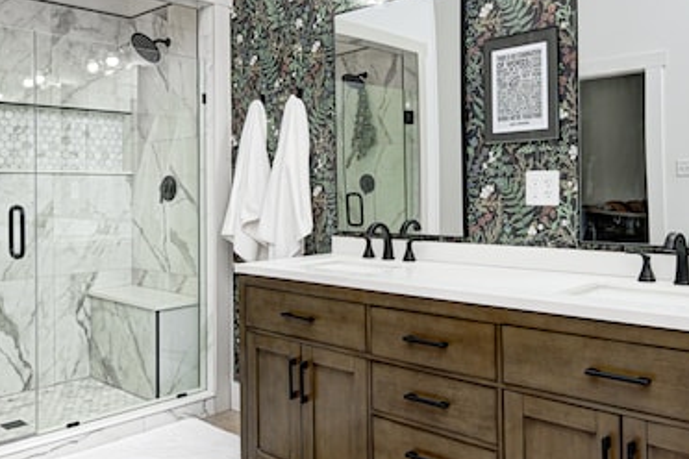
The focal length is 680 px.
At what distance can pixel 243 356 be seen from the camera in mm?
2778

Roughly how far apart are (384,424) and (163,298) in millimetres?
1894

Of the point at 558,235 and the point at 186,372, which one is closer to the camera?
the point at 558,235

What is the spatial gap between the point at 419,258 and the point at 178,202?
1546mm

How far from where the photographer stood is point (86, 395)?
359 cm

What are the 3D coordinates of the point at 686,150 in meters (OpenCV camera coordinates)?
(1.05, -0.24, 2.10)

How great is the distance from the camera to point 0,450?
9.77ft

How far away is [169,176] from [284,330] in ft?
5.07

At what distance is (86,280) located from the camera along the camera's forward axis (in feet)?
12.3

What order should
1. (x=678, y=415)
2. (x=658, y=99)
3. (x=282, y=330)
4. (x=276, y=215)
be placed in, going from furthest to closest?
(x=276, y=215) → (x=282, y=330) → (x=658, y=99) → (x=678, y=415)

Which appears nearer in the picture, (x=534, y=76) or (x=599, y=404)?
(x=599, y=404)

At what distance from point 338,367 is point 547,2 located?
4.83 ft

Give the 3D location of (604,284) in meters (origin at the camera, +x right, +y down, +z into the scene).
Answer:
(0.81, 0.17, 2.16)

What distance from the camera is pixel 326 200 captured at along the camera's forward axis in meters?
3.24

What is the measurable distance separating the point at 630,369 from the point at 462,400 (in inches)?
20.4

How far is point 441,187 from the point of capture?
273 cm

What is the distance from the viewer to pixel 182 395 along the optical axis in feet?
11.9

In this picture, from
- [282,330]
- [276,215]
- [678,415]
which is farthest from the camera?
[276,215]

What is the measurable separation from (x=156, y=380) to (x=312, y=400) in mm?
1461

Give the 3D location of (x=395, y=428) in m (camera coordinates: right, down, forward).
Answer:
(0.16, 0.63, 2.21)

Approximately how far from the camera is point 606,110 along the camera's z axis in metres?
2.24

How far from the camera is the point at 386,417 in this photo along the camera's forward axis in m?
2.24
